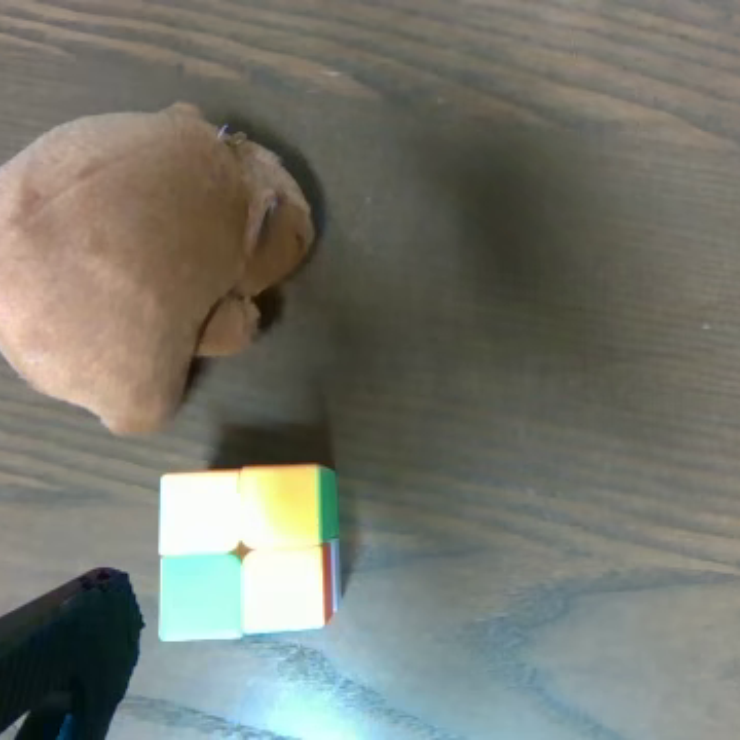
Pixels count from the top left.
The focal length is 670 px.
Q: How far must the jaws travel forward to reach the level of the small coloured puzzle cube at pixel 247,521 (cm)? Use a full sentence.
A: In the pointing direction, the distance still to close between the jaws and the small coloured puzzle cube at pixel 247,521 is 9.1 cm.
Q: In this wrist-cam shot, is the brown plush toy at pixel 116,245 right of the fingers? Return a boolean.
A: false
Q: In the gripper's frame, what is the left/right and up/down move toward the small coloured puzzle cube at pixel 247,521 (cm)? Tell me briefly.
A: Move 5.9 cm to the left and 5.8 cm down.
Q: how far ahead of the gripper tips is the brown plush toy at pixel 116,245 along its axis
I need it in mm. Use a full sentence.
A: In the gripper's forward direction, the gap from the tips to the brown plush toy at pixel 116,245 measures 112 mm.
